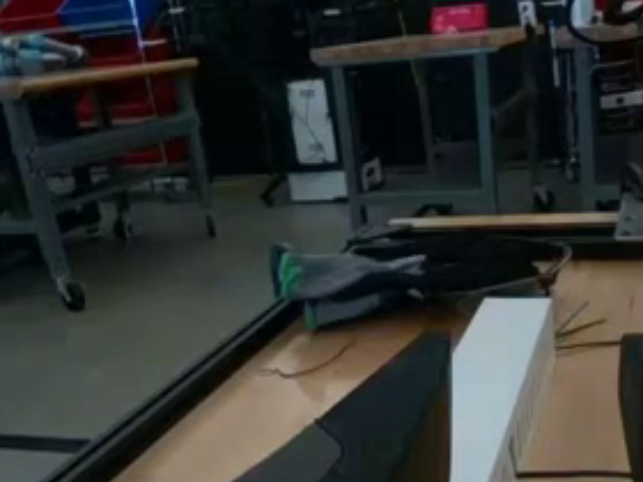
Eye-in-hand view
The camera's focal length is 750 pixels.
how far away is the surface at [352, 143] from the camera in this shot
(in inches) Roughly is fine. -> Estimated at 112 in.
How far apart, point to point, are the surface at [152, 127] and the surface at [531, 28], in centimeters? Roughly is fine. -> Just about 211 cm.
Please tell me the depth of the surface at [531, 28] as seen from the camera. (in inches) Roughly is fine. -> The depth is 81 in.
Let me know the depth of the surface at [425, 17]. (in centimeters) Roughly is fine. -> Roughly 347 cm from the viewpoint.
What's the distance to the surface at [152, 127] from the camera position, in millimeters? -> It's about 3669 mm away.
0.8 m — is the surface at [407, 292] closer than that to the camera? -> yep
